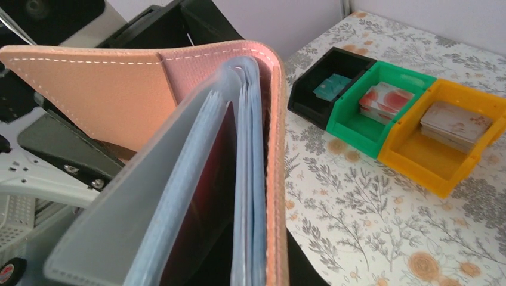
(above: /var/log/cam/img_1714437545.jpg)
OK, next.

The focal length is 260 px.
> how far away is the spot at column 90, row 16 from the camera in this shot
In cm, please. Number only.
14.2
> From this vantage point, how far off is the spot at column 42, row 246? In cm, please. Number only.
69.0
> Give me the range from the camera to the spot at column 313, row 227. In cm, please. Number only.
47.1
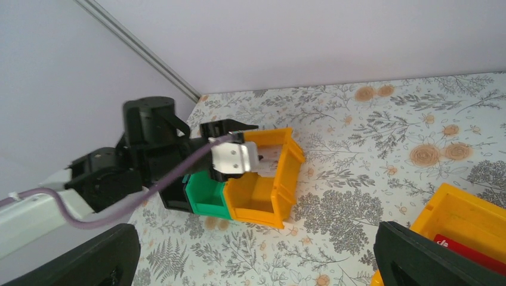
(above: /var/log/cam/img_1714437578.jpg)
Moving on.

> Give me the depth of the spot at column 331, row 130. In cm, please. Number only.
52.6
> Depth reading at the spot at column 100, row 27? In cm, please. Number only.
73.1
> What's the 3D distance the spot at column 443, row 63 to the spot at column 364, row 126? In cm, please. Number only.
16.2
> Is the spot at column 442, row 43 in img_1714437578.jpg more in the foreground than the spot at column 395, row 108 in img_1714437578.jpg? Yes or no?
yes
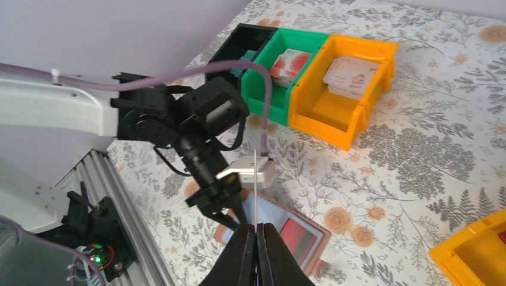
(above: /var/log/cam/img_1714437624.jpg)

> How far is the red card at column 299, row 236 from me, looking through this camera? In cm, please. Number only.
39.6
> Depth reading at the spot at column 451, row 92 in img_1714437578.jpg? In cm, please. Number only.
42.4
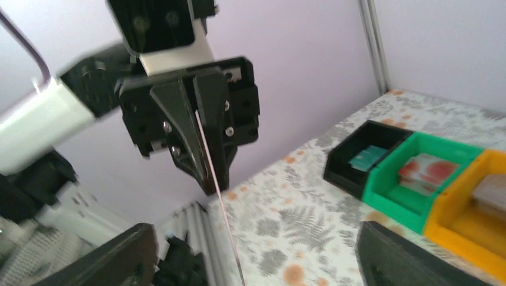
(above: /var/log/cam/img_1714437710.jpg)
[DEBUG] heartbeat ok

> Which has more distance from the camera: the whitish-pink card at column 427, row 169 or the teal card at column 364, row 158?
teal card
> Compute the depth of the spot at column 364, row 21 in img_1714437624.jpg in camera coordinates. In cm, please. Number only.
55.3
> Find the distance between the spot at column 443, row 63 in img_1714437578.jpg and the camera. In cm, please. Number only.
43.2
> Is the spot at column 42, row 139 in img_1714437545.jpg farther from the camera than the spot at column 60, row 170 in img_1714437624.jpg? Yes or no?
no
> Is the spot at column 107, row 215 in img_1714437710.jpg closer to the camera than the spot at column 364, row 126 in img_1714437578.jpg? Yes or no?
yes
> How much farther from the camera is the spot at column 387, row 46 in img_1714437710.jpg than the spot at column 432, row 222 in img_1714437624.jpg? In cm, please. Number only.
43.1
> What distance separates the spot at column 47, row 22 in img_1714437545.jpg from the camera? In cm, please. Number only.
12.9
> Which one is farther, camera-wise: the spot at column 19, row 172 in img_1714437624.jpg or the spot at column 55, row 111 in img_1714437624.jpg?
spot at column 19, row 172 in img_1714437624.jpg
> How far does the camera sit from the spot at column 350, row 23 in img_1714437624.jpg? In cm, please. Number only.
56.7
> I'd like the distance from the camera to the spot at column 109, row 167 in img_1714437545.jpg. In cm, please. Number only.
12.1
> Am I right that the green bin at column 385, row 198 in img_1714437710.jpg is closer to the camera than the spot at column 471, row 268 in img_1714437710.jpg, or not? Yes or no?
no
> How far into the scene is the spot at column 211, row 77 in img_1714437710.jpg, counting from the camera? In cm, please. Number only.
16.3
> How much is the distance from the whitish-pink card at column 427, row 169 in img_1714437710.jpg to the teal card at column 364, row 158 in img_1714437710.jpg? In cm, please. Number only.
14.6
